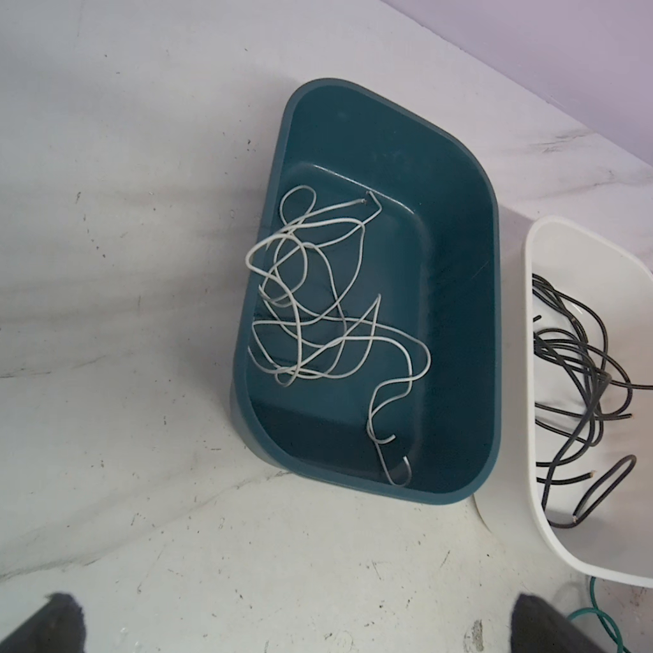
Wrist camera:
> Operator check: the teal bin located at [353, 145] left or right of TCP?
Right
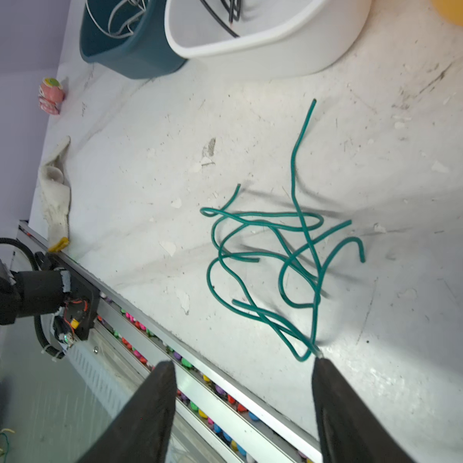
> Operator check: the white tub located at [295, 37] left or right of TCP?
Right
